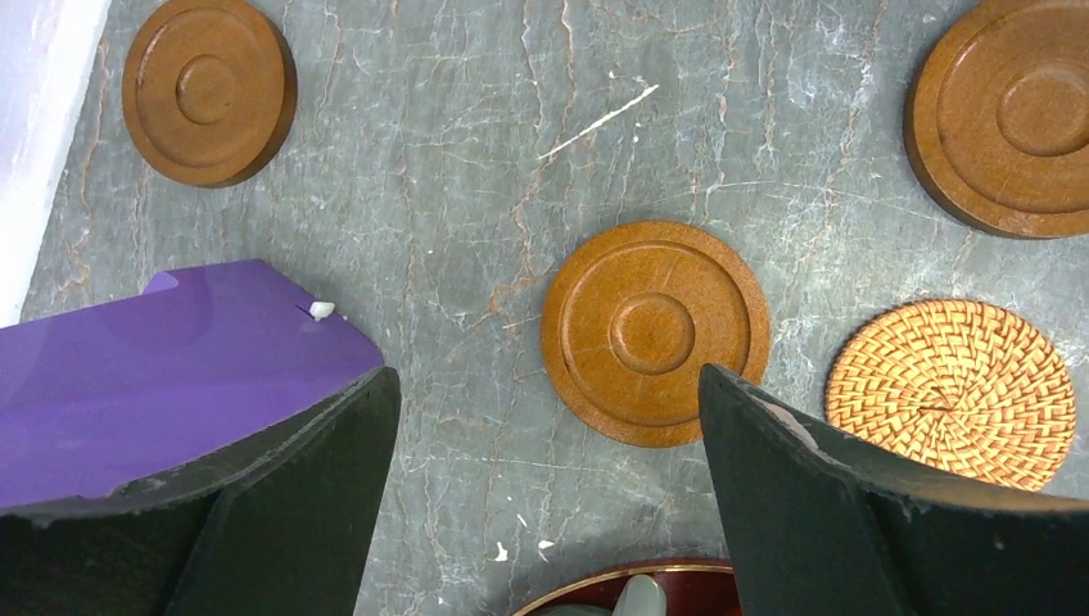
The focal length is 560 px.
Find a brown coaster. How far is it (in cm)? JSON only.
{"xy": [655, 307], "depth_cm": 27.2}
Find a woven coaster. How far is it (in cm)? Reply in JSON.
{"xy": [950, 390], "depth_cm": 24.6}
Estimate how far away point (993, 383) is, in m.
0.243
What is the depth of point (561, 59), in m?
0.282
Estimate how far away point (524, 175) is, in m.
0.288
